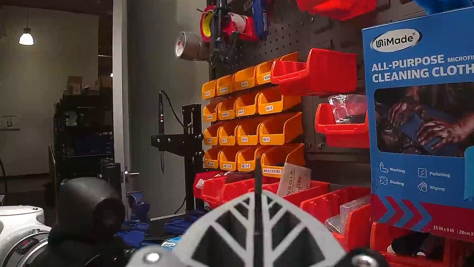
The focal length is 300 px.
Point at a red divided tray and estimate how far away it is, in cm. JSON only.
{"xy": [328, 72], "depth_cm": 54.6}
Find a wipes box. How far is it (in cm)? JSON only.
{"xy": [453, 80], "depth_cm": 27.8}
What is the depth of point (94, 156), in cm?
392.1
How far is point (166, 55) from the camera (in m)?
1.70
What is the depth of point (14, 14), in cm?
394.1
